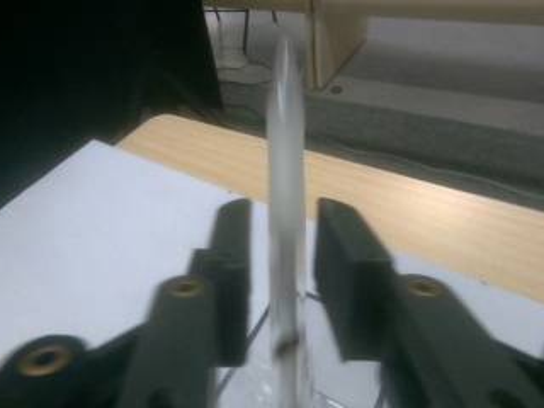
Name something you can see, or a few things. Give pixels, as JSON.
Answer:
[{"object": "thin clear tube", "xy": [286, 170]}]

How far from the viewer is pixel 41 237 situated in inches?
12.23

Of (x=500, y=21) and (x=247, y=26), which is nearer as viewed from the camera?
(x=500, y=21)

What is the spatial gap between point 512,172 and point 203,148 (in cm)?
117.2

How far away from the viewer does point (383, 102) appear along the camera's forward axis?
1558 mm

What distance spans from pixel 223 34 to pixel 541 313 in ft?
7.71

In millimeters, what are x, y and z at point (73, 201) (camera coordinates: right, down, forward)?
(-189, -2, 339)

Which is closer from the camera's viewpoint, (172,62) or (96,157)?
(96,157)

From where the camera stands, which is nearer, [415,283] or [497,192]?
[415,283]

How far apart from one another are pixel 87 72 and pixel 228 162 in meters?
0.79

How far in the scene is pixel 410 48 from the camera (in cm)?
184.9

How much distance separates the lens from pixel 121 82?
1.08m

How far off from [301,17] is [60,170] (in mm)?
2175

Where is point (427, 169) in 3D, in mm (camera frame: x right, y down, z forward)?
(522, -117, 1274)

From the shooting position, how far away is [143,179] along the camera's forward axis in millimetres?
351

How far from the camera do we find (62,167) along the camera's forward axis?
0.38 meters

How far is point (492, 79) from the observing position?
159.2cm

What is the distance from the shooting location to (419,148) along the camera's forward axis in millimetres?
1343
